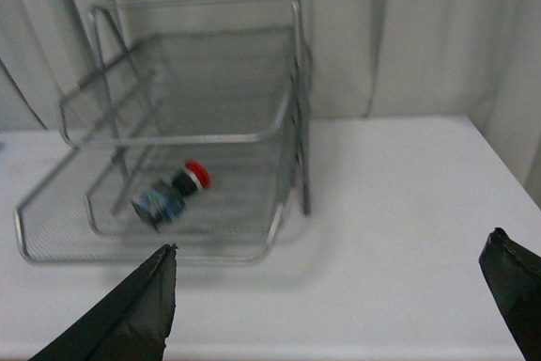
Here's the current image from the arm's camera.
- Question for the scene: gripper goes 10 cm ahead in its facing direction — is the rack at (38,219) still beyond it?
A: Yes B: No
- A
- What side-to-side motion aligns the claw with the rack at (38,219)?
A: 25.1 cm to the left B: 25.1 cm to the right
- A
